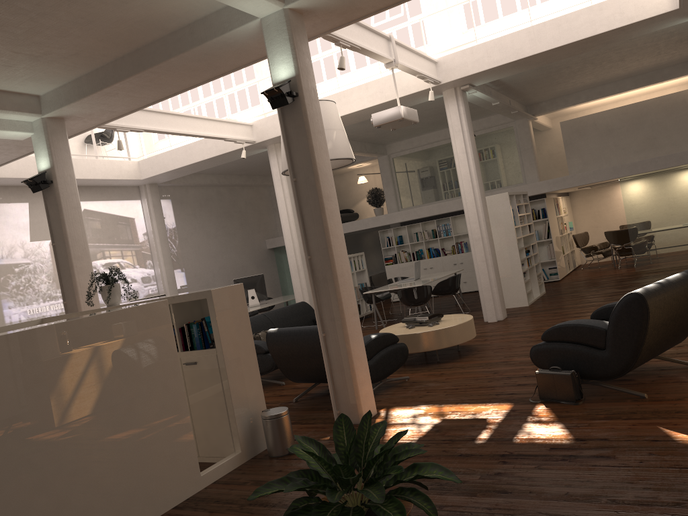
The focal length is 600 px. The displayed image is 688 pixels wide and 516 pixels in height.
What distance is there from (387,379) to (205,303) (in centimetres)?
291

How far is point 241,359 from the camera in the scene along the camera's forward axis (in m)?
6.68

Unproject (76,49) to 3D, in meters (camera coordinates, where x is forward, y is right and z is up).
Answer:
(7.88, -3.53, 2.76)

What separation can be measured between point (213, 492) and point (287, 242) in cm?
960

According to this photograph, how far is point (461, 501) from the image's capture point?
181 inches

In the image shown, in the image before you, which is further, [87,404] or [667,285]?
[667,285]

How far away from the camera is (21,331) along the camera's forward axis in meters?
4.58

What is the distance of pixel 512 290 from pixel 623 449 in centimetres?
924

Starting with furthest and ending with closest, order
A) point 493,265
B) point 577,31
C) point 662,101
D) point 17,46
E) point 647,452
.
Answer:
point 662,101, point 493,265, point 577,31, point 17,46, point 647,452

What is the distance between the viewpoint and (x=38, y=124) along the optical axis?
372 inches

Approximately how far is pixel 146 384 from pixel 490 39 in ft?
33.5

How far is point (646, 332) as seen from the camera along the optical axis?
234 inches

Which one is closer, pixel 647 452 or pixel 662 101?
pixel 647 452

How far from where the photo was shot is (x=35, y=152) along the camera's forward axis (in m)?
9.55

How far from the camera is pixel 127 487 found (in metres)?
5.18

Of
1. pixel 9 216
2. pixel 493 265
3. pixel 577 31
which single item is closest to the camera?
pixel 577 31

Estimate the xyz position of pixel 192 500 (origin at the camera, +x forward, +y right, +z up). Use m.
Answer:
(5.66, -1.44, -2.30)

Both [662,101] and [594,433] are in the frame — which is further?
[662,101]

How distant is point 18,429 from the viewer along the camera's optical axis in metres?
4.45

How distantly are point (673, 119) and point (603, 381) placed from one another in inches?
496

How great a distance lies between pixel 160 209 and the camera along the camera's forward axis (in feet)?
57.6

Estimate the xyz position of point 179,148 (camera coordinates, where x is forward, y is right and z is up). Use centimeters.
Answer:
(1553, -428, 285)

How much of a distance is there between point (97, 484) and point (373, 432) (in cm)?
240
